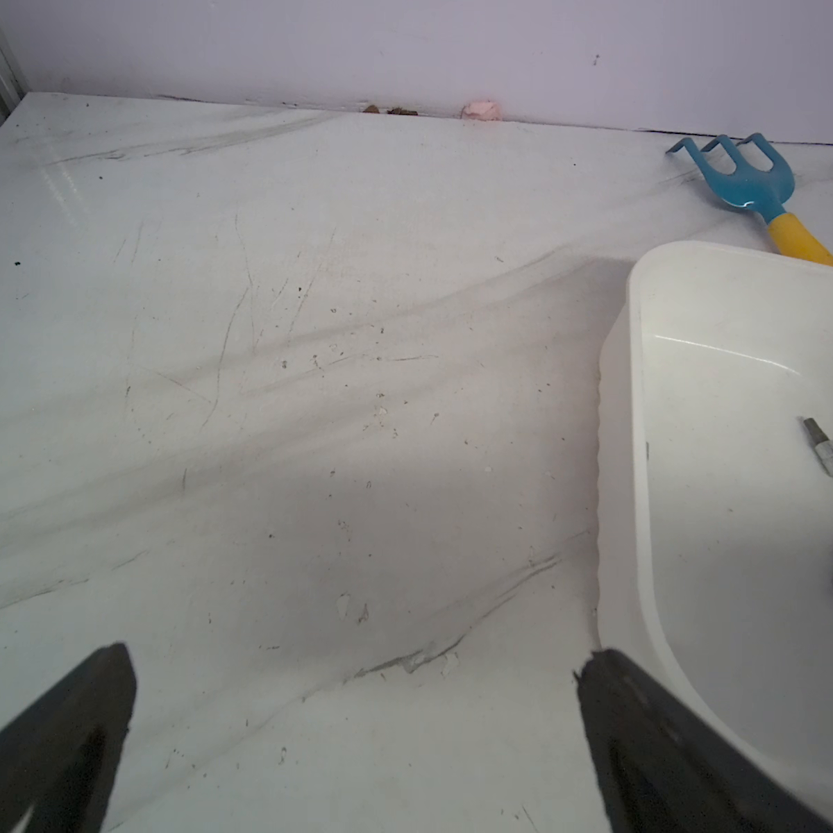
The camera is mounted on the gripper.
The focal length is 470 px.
Q1. What direction, left or right, puts the gripper in line with the yellow handle?
A. right B. left
A1. A

Q2. How far must you still advance to be level with the yellow handle?
A. 28.9 centimetres B. 20.2 centimetres C. 14.2 centimetres D. 10.0 centimetres
A2. A

Q3. In the image seen by the wrist camera, must the arm shift upward or downward to aim at the yellow handle?
A. down B. up
A3. B

